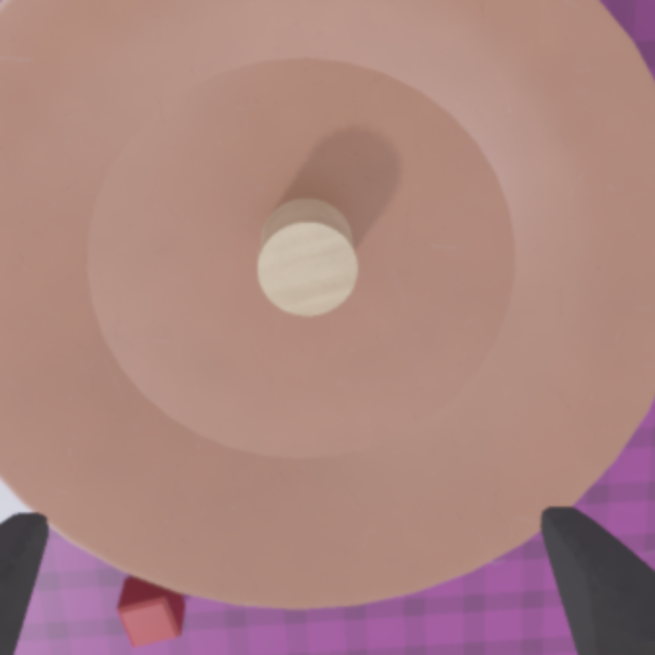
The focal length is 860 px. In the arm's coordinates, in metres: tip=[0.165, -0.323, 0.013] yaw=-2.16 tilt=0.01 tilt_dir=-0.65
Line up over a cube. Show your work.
Cube: pixel (149, 611)
Where the gripper would land: (295, 300)
Gap right in the image ≈ -0.054 m
Gap up in the image ≈ -0.130 m
Image right, in the arm's axes = (cos(yaw), sin(yaw)) = (cos(-2.16), sin(-2.16)) = (-0.556, -0.831)
Image up, in the arm's axes = (-sin(yaw), cos(yaw)) = (0.831, -0.556)
Move = gap right · image right + gap up · image up = -0.054 · (-0.556, -0.831) + (-0.130) · (0.831, -0.556) = (-0.078, 0.117) m
Target = tip + move = (0.165, -0.323) + (-0.078, 0.117) = (0.087, -0.206) m
Length of the move = √((-0.078)² + 0.117²) = 0.141 m
Already lined up (within 0.02 m)? 0.141 ≥ 0.02, so no
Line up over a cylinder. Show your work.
Cylinder: pixel (307, 257)
Where the gripper would land: (295, 300)
Gap right in the image ≈ 0.004 m
Gap up in the image ≈ 0.014 m
Image right, in the arm's axes = (cos(yaw), sin(yaw)) = (cos(-2.16), sin(-2.16)) = (-0.556, -0.831)
Image up, in the arm's axes = (-sin(yaw), cos(yaw)) = (0.831, -0.556)
Move = gap right · image right + gap up · image up = 0.004 · (-0.556, -0.831) + 0.014 · (0.831, -0.556) = (0.009, -0.011) m
Target = tip + move = (0.165, -0.323) + (0.009, -0.011) = (0.174, -0.334) m
Length of the move = √(0.009² + (-0.011)²) = 0.014 m
Already lined up (within 0.02 m)? 0.014 < 0.02, so yes
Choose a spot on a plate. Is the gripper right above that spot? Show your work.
Plate: pixel (173, 176)
Where the gripper would land: (295, 300)
Gap right in the image ≈ -0.039 m
Gap up in the image ≈ 0.032 m
Image right, in the arm's axes = (cos(yaw), sin(yaw)) = (cos(-2.16), sin(-2.16)) = (-0.556, -0.831)
Image up, in the arm's axes = (-sin(yaw), cos(yaw)) = (0.831, -0.556)
Move = gap right · image right + gap up · image up = -0.039 · (-0.556, -0.831) + 0.032 · (0.831, -0.556) = (0.048, 0.015) m
Target = tip + move = (0.165, -0.323) + (0.048, 0.015) = (0.213, -0.308) m
Length of the move = √(0.048² + 0.015²) = 0.050 m
Lined up (within 0.02 m)? 0.050 ≥ 0.02, so no
